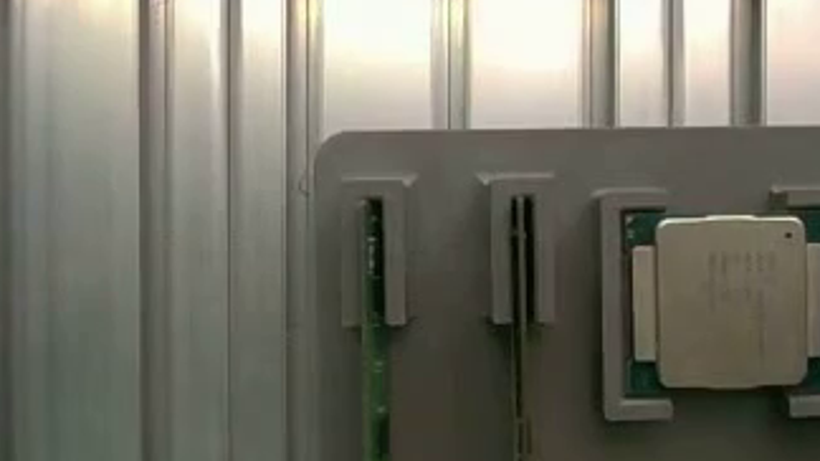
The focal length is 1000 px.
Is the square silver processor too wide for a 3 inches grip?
no
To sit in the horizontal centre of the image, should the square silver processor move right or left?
left
